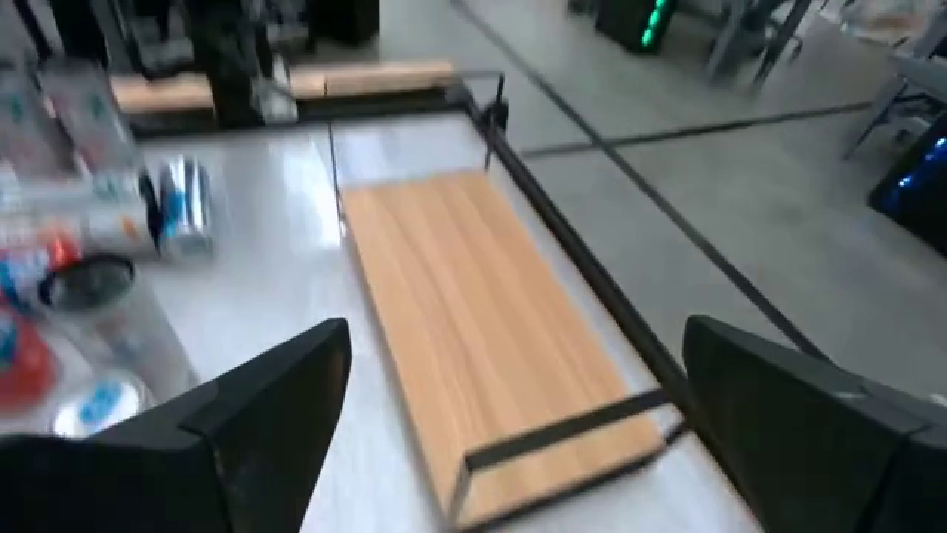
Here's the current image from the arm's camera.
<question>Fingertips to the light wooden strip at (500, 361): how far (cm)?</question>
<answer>34.9 cm</answer>
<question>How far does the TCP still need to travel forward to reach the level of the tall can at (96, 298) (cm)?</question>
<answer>19.1 cm</answer>
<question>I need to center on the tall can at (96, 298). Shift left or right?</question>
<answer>Left</answer>
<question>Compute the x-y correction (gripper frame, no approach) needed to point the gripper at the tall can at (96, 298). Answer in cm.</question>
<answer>Left by 26.0 cm; down by 7.5 cm</answer>
